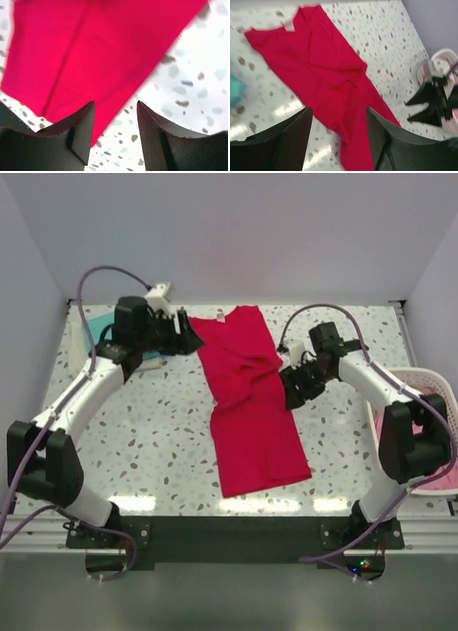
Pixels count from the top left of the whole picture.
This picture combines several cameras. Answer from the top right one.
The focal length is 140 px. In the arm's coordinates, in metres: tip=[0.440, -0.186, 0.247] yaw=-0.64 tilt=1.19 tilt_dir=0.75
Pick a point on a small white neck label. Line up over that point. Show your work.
Small white neck label: pixel (288, 25)
Going straight down, the gripper lands at: (304, 121)
Gap right in the picture ≈ -0.068 m
Gap up in the picture ≈ 0.260 m
Picture right, in the arm's axes = (cos(yaw), sin(yaw)) = (cos(-0.64), sin(-0.64)) = (0.802, -0.597)
Picture up, in the arm's axes = (-sin(yaw), cos(yaw)) = (0.597, 0.802)
Move = gap right × picture right + gap up × picture up = -0.068 × (0.802, -0.597) + 0.260 × (0.597, 0.802) = (0.101, 0.249) m
Goal = tip + move = (0.440, -0.186) + (0.101, 0.249) = (0.541, 0.063) m
Length of the move = √(0.101² + 0.249²) = 0.269 m
Lined up to begin with (within 0.02 m)? 0.269 ≥ 0.02, so no
